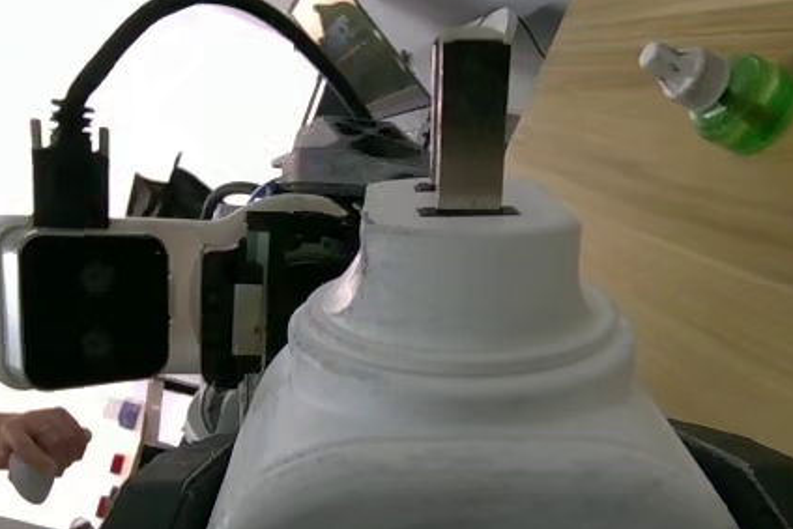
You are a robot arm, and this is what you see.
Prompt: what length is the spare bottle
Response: 8.2 cm

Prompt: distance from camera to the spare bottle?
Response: 37.0 cm

